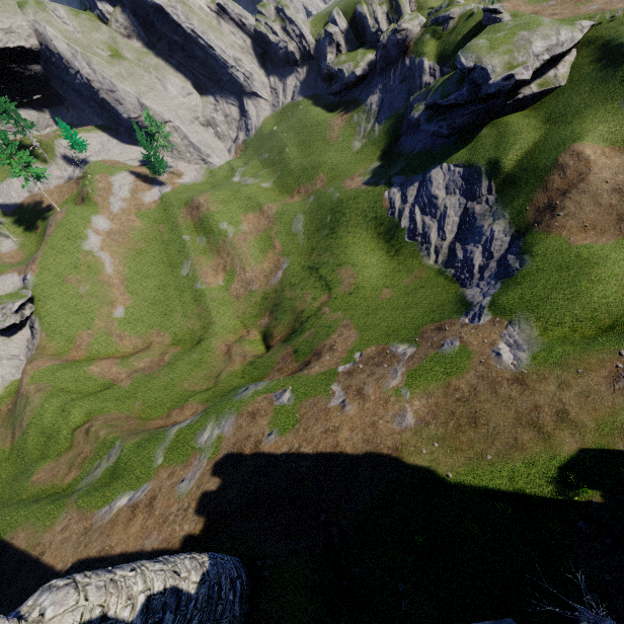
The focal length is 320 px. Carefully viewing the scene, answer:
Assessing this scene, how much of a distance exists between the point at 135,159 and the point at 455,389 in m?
72.6

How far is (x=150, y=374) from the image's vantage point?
3960cm

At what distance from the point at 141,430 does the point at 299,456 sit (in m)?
18.4

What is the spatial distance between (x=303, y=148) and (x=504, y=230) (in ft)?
141

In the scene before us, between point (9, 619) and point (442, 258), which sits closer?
point (9, 619)

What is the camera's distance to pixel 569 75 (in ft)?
106

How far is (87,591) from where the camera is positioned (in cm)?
970

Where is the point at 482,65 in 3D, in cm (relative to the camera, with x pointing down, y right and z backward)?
(-2445, 1697, -3231)

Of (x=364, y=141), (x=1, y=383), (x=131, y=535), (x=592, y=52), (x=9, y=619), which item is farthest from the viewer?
(x=364, y=141)

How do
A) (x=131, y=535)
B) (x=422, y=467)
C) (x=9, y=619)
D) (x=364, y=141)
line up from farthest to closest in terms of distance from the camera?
(x=364, y=141), (x=131, y=535), (x=422, y=467), (x=9, y=619)

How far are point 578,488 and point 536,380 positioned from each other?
235 inches

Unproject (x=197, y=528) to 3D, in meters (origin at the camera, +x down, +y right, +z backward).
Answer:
(13.51, -7.16, -20.13)

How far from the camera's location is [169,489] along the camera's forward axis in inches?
910

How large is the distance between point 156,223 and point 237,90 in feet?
116

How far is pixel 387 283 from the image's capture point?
37311 mm

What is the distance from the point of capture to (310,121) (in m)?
62.3

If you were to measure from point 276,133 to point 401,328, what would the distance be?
177 ft

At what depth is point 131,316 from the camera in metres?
47.4

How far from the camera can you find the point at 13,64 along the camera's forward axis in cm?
6205

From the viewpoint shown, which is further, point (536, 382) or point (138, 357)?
point (138, 357)

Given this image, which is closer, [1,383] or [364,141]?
[1,383]

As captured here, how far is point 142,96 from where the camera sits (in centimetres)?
6339

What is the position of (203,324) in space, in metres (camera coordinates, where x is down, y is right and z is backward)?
(1.84, -15.26, -45.72)
